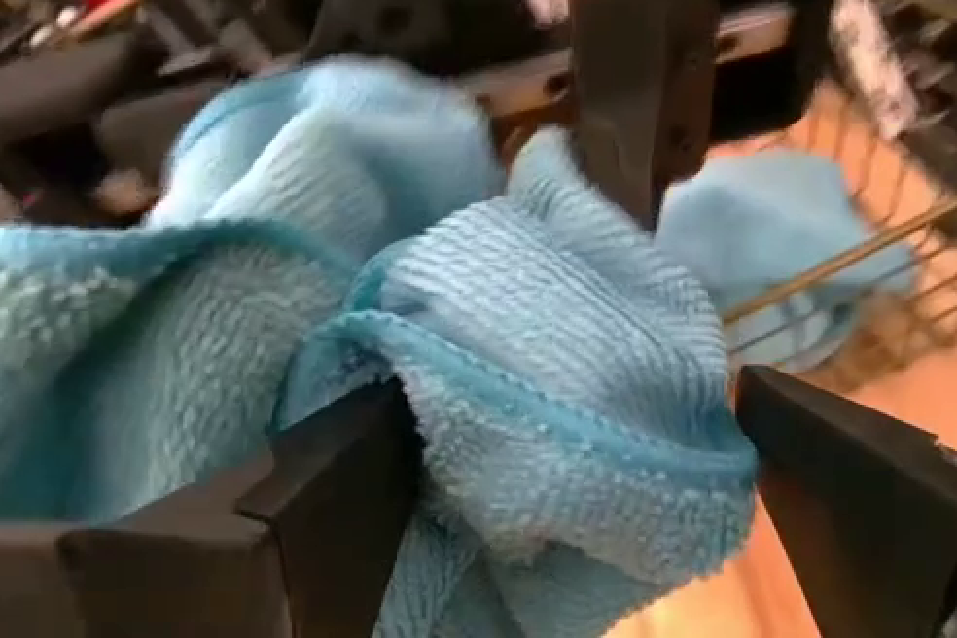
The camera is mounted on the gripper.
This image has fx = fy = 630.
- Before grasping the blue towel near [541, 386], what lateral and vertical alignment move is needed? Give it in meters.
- left 0.008 m / up 0.012 m
